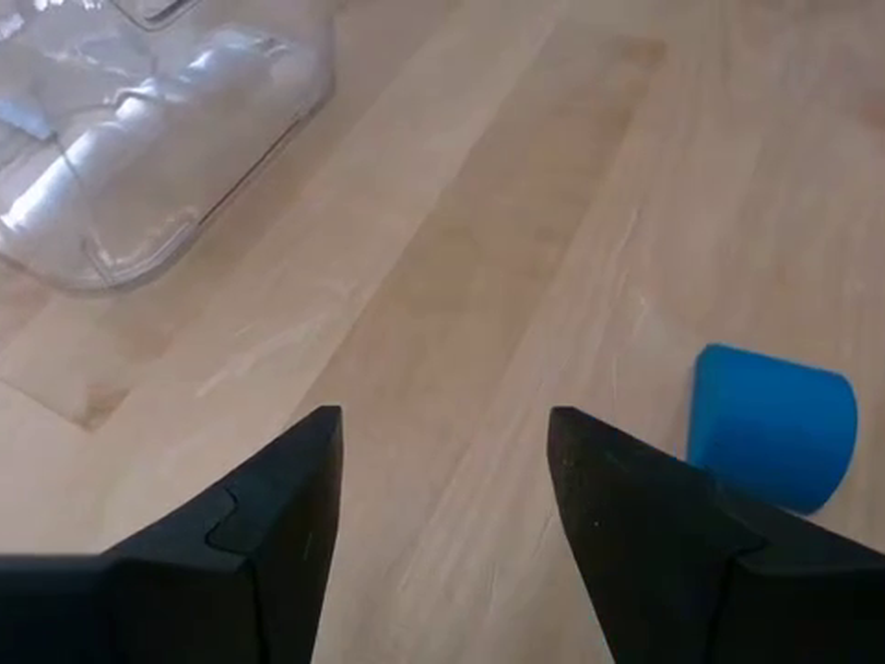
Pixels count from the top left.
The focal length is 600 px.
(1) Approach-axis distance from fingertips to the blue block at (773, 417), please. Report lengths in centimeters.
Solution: about 2.9 cm
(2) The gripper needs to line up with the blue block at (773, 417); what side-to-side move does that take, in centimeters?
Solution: right by 8.1 cm
